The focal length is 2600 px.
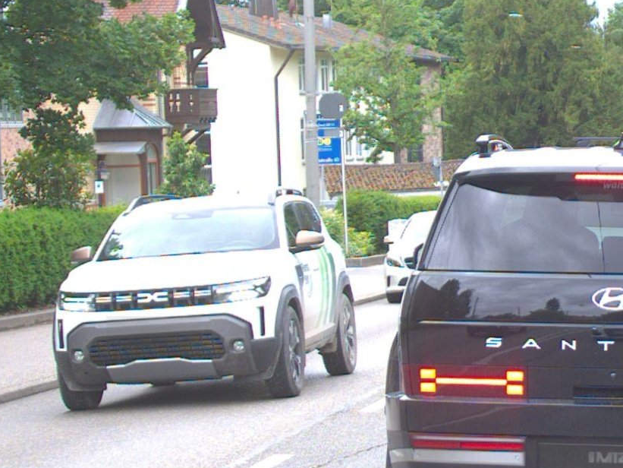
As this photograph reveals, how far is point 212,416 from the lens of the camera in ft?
61.5

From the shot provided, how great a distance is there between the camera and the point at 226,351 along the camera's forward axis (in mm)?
19848

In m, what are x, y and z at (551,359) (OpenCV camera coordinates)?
(0.88, 0.46, 9.47)

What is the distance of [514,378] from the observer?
9.53 meters

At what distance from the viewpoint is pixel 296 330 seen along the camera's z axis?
1989 cm

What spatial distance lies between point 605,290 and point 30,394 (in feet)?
43.2

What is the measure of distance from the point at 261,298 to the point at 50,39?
19.8 meters

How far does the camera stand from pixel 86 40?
135ft

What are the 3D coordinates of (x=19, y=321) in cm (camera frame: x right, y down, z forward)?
(-358, 107, 3224)

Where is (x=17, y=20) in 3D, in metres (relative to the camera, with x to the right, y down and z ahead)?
(-4.19, -3.02, 37.41)

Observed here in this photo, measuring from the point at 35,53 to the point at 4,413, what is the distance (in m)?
17.1

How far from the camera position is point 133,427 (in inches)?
721

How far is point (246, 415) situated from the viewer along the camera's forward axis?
18482mm

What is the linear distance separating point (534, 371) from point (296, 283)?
10681mm

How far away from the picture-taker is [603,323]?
30.4 ft

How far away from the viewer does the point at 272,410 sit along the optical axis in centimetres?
1911
